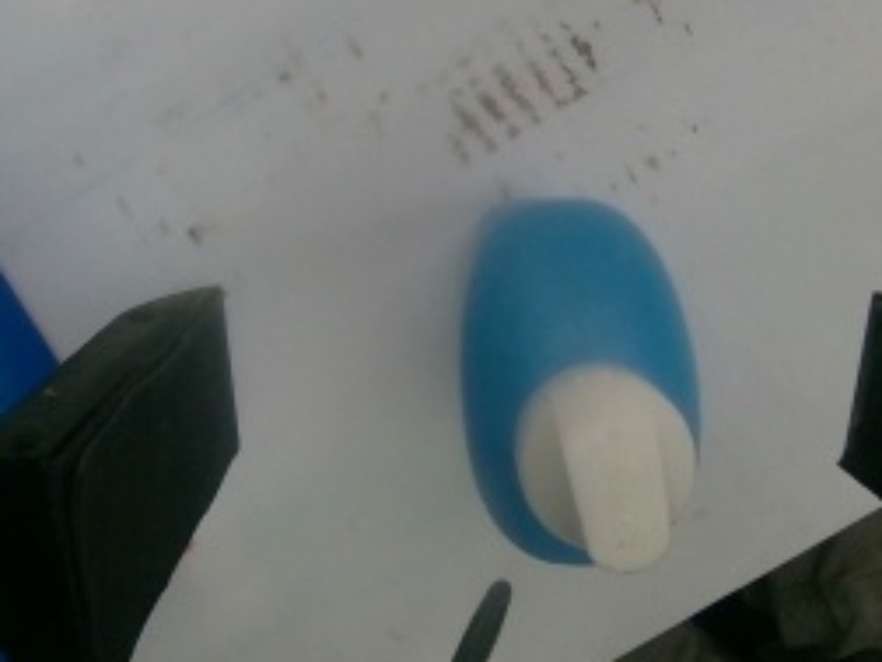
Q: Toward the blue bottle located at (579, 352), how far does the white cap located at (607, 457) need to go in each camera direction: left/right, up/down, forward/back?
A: Left: 0.001 meters, up: 0.016 meters, forward: 0.024 meters.
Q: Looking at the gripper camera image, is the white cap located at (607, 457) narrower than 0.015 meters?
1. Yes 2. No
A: 2
